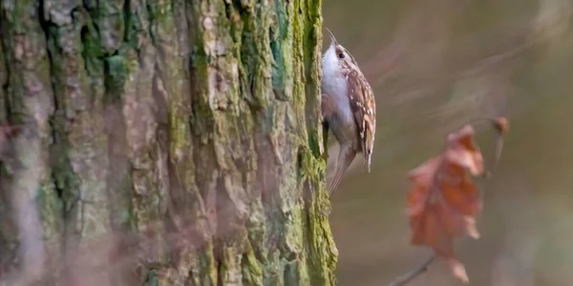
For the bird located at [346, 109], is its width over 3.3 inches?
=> no
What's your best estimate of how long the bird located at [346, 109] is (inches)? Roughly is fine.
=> 5 inches
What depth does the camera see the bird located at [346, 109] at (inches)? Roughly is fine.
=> 32 inches
